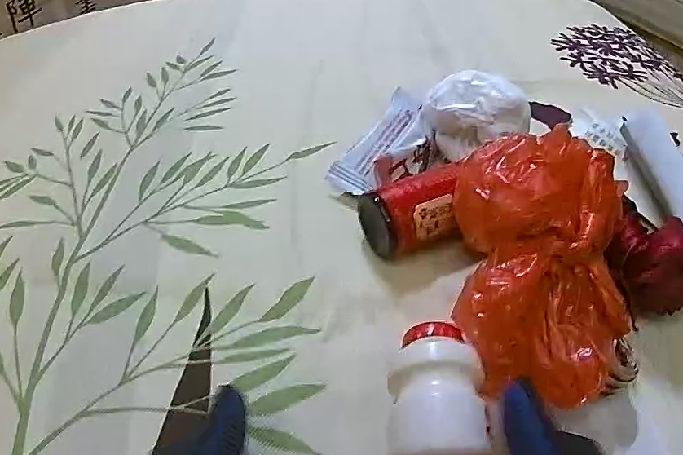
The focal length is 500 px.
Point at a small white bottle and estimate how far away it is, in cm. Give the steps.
Pixel: (437, 411)
Edge pixels: (392, 403), (485, 403)
Apparent size = 485 − 392 = 93 px
Physical size ≈ 2.3 cm
Distance = focal length × physical size ÷ apparent size = 500 × 2.3 ÷ 93 = 12.4 cm
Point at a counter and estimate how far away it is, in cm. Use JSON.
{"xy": [41, 211], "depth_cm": 18.4}
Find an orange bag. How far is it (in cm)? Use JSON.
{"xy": [539, 260], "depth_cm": 12.9}
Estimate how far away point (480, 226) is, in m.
0.139
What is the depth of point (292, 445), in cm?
12.8
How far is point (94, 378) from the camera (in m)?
0.137
